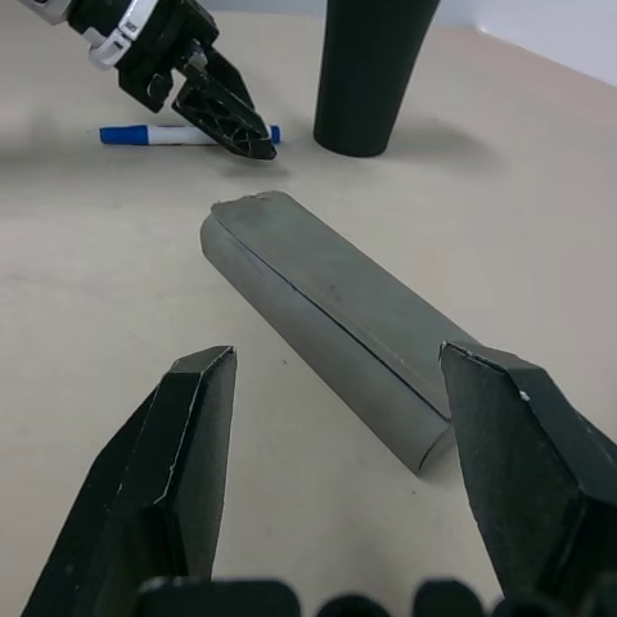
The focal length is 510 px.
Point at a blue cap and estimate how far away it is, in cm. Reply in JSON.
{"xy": [113, 135], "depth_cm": 34.9}
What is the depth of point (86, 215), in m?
0.28
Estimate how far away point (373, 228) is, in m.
0.31
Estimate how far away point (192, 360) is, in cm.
9.0
